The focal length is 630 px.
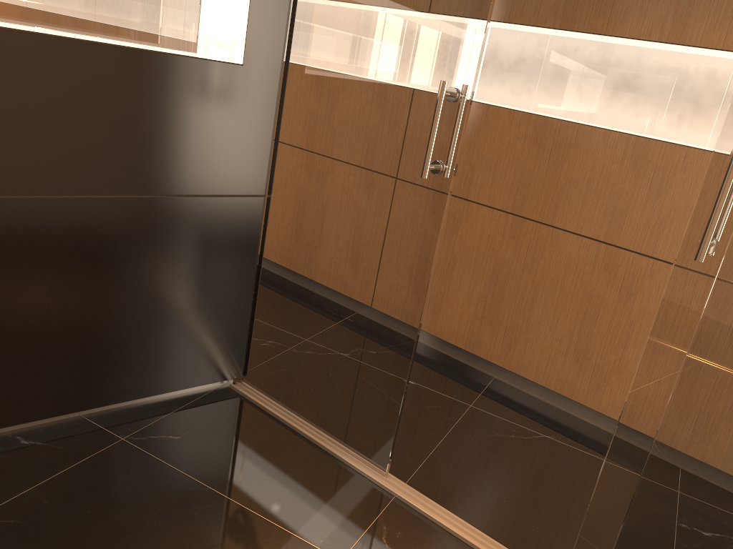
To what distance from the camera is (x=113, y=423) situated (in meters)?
2.56

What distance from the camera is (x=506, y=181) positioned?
332cm

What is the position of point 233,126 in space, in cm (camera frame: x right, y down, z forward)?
(-52, -58, 250)

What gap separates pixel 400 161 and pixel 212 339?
1.19 metres

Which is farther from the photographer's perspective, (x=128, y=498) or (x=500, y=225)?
(x=500, y=225)

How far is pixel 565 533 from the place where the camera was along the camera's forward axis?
2.42m

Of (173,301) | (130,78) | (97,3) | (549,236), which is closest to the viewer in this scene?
(97,3)

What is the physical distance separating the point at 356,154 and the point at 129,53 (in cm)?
85

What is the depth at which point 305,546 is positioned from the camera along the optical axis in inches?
83.3

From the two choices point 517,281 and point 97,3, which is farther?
point 517,281

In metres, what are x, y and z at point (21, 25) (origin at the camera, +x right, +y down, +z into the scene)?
(-1.05, -0.76, 1.93)

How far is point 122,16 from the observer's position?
6.88 feet

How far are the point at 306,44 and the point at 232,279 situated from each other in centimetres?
102

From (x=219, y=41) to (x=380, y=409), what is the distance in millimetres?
1521

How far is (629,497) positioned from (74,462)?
74.6 inches

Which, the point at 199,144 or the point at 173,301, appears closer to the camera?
the point at 199,144

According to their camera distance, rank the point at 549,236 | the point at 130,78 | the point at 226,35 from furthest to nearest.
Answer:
the point at 549,236 → the point at 226,35 → the point at 130,78

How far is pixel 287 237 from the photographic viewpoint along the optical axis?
2.66 m

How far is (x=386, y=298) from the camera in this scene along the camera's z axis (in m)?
2.39

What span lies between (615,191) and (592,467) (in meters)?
1.28

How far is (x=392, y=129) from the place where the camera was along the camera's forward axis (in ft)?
7.41

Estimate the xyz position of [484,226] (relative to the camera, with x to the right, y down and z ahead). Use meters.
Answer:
(0.64, -0.26, 3.43)

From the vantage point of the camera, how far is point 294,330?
2.72 m
